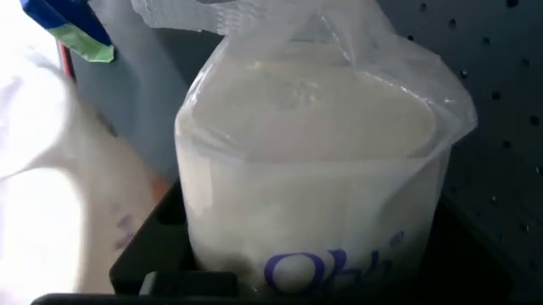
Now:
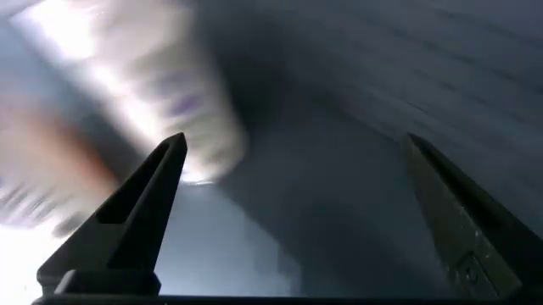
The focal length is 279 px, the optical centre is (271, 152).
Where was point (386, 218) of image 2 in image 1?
out of view
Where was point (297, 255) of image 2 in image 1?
out of view
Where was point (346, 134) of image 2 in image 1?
out of view
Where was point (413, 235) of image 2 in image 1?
out of view
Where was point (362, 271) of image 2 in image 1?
out of view
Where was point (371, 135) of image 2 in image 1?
out of view
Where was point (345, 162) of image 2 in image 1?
out of view
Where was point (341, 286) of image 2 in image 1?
out of view
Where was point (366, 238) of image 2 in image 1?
out of view
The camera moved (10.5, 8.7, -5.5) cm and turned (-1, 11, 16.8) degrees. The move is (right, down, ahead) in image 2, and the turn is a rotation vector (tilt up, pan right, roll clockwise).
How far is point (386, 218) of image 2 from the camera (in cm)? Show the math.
In image 1: out of view, so can't triangulate
Depth by eye ≈ 25.0 cm
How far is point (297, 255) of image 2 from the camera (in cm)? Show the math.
In image 1: out of view, so can't triangulate
Depth by eye ≈ 23.8 cm
